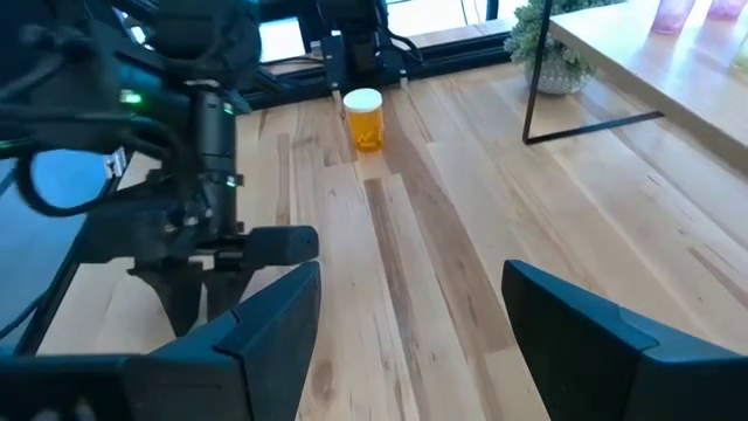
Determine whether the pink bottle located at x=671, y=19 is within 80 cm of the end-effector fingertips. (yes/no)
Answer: yes
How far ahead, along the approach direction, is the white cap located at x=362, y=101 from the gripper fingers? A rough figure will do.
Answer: 37 cm
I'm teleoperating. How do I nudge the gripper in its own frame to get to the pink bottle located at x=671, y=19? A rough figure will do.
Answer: right 23 cm / up 9 cm / forward 25 cm
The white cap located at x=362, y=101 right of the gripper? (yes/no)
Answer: no
